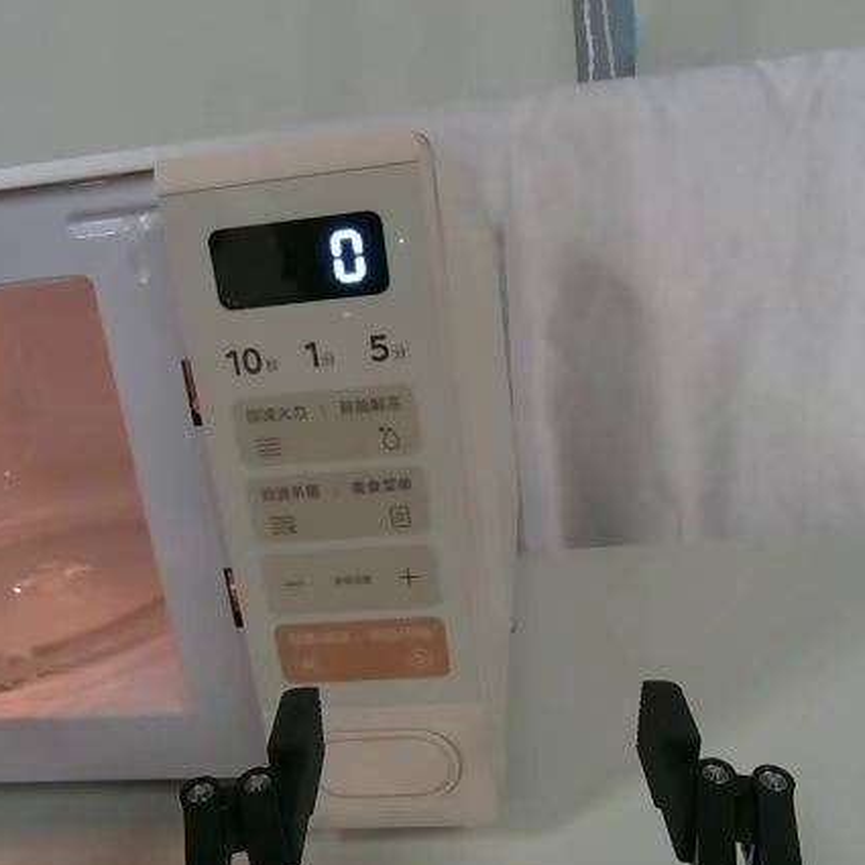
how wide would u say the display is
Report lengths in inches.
I'd say 0.9 inches.

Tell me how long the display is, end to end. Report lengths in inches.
Approximately 2.0 inches.

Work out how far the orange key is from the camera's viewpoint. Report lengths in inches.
Somewhere near 10.7 inches.

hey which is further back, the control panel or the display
The more distant is the control panel.

